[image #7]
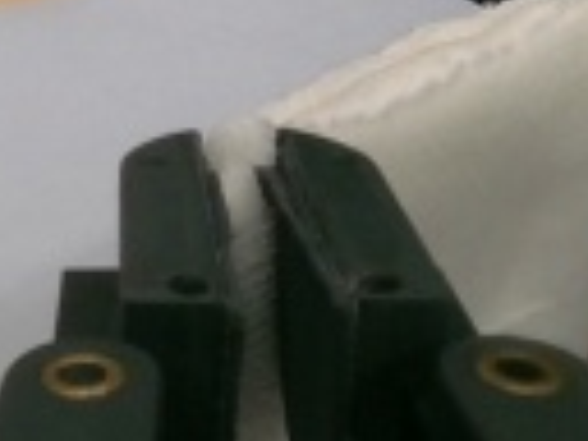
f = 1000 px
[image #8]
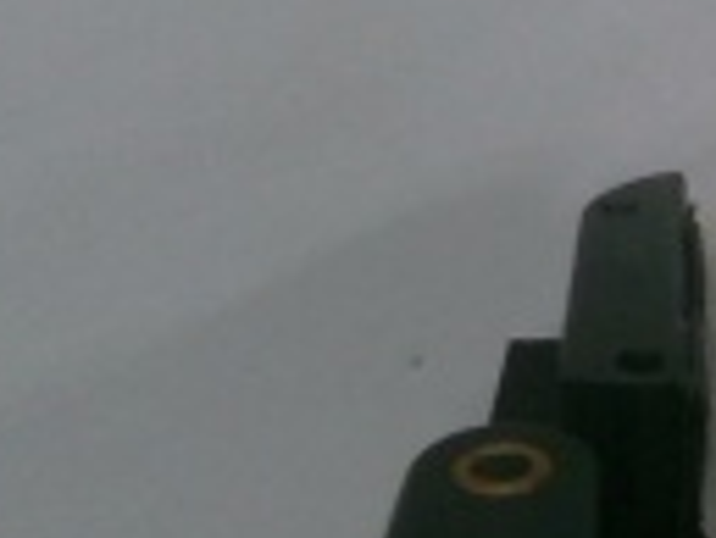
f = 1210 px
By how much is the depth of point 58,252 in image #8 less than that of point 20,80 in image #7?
0.307 metres
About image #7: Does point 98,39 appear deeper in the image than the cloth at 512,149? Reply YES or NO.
YES
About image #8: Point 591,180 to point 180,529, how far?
Roughly 0.049 metres
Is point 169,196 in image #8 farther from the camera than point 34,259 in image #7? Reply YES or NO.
NO
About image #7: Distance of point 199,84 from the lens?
Roughly 0.457 metres
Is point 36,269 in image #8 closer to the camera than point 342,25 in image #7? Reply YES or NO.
YES
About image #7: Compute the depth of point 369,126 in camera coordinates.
Roughly 0.117 metres
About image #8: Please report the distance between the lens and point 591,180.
Roughly 0.118 metres
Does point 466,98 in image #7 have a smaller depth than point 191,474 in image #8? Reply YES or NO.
NO
